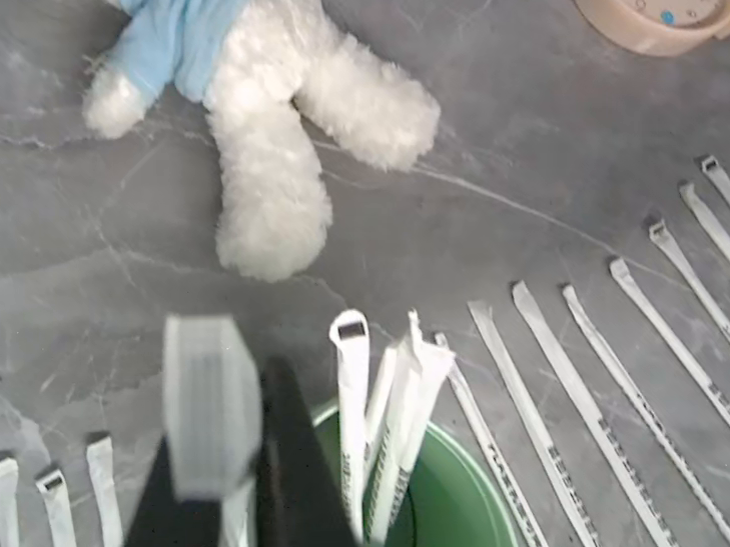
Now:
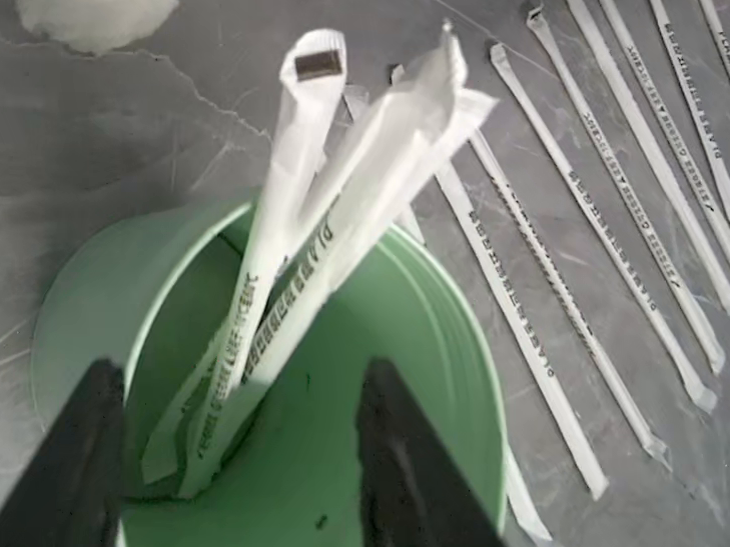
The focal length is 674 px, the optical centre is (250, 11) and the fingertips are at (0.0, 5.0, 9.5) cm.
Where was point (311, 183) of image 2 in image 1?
[367, 397]
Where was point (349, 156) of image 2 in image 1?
[383, 382]
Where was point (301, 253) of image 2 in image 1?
[378, 442]
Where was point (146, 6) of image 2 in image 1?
[299, 250]
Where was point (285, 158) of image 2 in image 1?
[346, 381]
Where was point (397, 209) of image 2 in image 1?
[420, 421]
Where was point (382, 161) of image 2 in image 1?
[400, 387]
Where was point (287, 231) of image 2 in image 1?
[364, 426]
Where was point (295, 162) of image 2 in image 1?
[353, 383]
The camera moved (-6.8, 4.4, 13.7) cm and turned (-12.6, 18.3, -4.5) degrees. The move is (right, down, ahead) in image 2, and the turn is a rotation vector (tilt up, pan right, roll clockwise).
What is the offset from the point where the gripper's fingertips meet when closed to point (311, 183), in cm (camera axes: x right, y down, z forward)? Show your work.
In image 1: (367, 397)
Lens distortion: small
With the camera's turn undone = (367, 397) rotated by (12.6, -18.3, 4.5) degrees = (126, 219)
Shift in x = 126 - 311 = -185 px
Pixels from centre = 126 - 250 = -124 px
Depth = (focal length × move right - pixels from centre × move ahead) / shift = (674 × (-6.8) - (-124) × 13.7) / (-185) = (-4583.2 - (-1698.8)) / (-185) = -2884.4 / (-185) = 15.6 cm
Right of the camera ≈ 1.4 cm
Down from the camera ≈ 3.7 cm
From the fingertips = (right, down, depth) - fingertips = (1.4, 3.7, 15.6) - (0.0, 5.0, 9.5) = (1.4, -1.3, 6.1) cm
Would closing now pinch that exact spot? no
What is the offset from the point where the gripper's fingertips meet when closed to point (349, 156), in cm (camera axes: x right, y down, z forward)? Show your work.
In image 1: (383, 382)
Lens distortion: small
With the camera's turn undone = (383, 382) rotated by (12.6, -18.3, 4.5) degrees = (142, 205)
Shift in x = 142 - 349 = -207 px
Pixels from centre = 142 - 250 = -108 px
Depth = (focal length × move right - pixels from centre × move ahead) / shift = (674 × (-6.8) - (-108) × 13.7) / (-207) = (-4583.2 - (-1479.6)) / (-207) = -3103.6 / (-207) = 15.0 cm
Right of the camera ≈ 2.2 cm
Down from the camera ≈ 3.0 cm
From the fingertips = (right, down, depth) - fingertips = (2.2, 3.0, 15.0) - (0.0, 5.0, 9.5) = (2.2, -2.0, 5.5) cm
Would closing now pinch that exact spot? no
